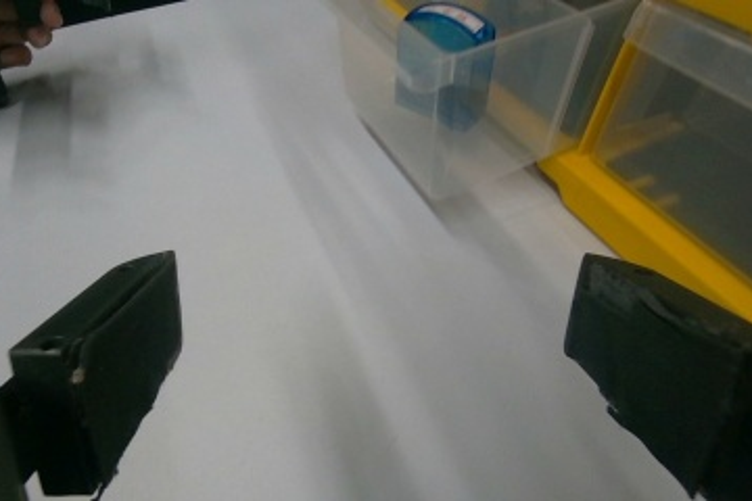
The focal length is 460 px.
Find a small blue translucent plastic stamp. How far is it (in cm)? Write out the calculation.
Location: (443, 80)
Edges: (398, 59), (489, 72)
Size in the image = √((489 − 398)² + (72 − 59)²) = 92 px
Physical size ≈ 3.7 cm
Depth = focal length × physical size / size in the image = 460 × 3.7 / 92 = 18.5 cm
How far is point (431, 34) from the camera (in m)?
0.234
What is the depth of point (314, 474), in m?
0.176
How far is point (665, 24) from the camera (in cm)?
17.0
